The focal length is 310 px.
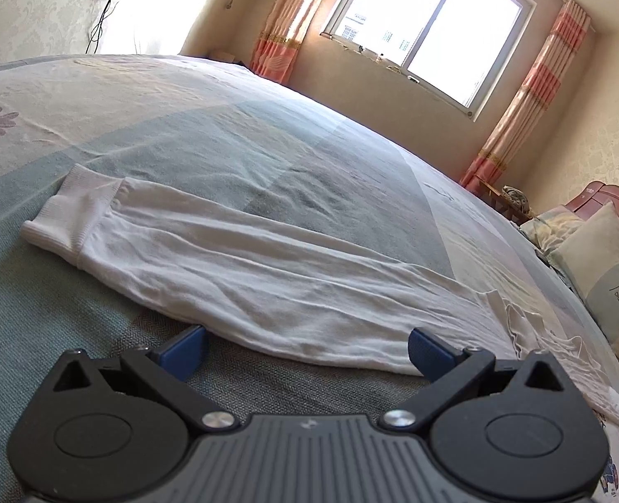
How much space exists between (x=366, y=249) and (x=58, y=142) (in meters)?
0.309

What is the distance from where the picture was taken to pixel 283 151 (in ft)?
1.366

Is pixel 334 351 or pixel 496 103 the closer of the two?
pixel 334 351

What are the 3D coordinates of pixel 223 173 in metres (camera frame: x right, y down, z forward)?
(-0.082, -0.074, 0.279)

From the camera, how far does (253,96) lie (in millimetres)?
662

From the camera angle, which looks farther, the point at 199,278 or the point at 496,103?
the point at 496,103

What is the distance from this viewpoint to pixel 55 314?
106 mm

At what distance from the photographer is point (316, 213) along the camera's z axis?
303mm

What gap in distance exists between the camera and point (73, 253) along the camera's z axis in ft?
0.405

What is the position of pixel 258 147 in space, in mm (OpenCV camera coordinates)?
(-67, -137, 386)

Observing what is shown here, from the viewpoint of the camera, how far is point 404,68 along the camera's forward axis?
6.686 ft

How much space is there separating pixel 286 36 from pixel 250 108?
6.067ft

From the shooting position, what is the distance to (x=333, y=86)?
2.165 meters

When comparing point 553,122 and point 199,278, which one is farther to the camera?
point 553,122

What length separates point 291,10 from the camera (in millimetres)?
1765

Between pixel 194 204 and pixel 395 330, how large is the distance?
17.3 centimetres

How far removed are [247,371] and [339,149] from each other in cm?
49.4

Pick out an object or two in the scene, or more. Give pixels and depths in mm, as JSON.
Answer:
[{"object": "bed", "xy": [229, 142], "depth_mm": 351}, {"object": "striped curtain", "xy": [526, 101], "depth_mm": 1733}]
